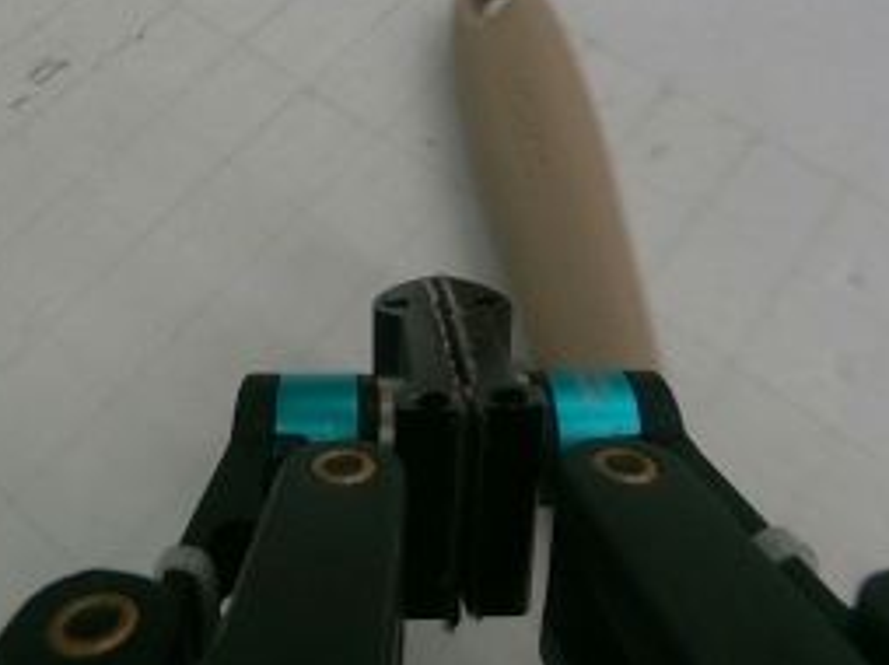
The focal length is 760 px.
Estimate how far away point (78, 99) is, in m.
0.158
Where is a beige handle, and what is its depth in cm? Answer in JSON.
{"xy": [544, 162], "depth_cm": 14.1}
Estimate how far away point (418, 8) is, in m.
0.168
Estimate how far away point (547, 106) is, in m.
0.147
